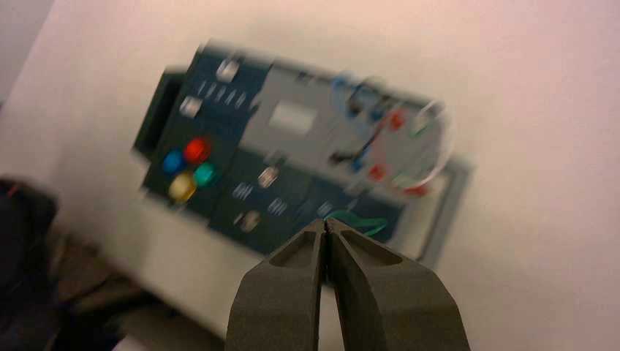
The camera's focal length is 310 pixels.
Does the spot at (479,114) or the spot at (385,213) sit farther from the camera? Farther: the spot at (479,114)
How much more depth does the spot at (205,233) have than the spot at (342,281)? Around 0.353 m, I think.
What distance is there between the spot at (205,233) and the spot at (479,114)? It comes to 0.407 m.
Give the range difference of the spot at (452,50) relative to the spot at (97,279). That's about -0.113 m.
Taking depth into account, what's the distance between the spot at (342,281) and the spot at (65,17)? Roughly 0.766 m.
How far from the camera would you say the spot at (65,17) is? 0.598 m or so.
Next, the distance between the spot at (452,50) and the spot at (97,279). I get 0.638 m.
